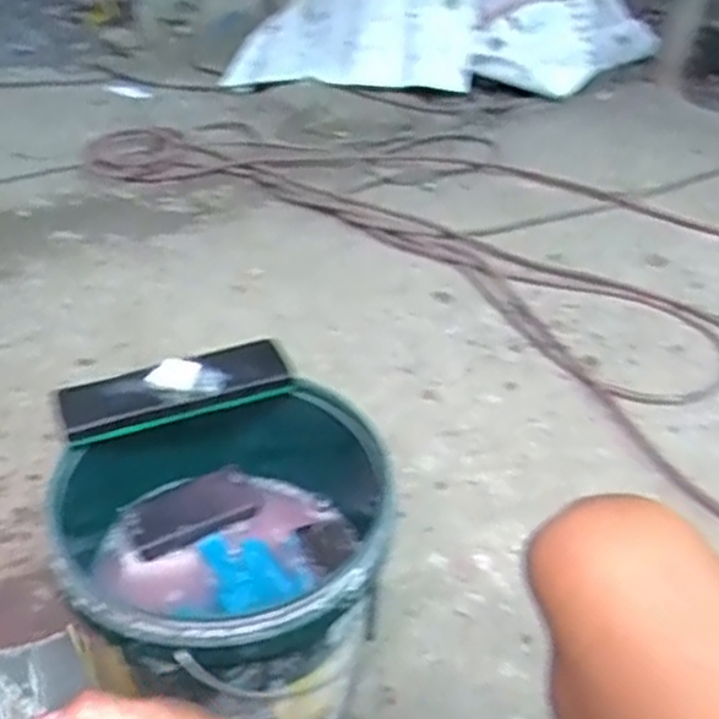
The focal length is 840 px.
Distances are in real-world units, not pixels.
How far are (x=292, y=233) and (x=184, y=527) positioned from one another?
94.0cm

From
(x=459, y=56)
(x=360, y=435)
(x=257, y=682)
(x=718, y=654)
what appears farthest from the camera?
(x=459, y=56)

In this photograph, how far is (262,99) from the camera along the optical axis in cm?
224.7

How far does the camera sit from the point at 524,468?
127.3cm

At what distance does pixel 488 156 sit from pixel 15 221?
120.1cm

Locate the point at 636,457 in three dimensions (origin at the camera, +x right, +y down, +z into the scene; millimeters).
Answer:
(426, 151, 1299)

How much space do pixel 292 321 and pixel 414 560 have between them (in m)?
0.580

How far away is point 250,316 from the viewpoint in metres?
1.567

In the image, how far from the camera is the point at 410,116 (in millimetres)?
2248

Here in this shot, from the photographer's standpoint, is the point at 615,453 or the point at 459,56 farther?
the point at 459,56

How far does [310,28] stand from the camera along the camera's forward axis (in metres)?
2.448

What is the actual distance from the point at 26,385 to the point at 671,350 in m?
1.106

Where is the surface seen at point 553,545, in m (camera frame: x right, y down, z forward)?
(0.118, 0.113, 0.515)

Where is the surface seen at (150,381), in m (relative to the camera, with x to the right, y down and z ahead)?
(-0.206, 0.022, 0.829)

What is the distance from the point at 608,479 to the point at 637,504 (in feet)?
2.576

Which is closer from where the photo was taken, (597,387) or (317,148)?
(597,387)

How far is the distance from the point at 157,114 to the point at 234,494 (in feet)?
5.215

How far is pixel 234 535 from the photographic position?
0.904 m

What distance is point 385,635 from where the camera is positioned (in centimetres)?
104.3

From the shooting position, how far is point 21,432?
1210mm

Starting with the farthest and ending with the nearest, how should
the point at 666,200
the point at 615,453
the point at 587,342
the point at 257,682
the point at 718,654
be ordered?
the point at 666,200, the point at 587,342, the point at 615,453, the point at 257,682, the point at 718,654

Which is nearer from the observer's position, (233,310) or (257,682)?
(257,682)

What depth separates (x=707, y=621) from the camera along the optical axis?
0.464 metres
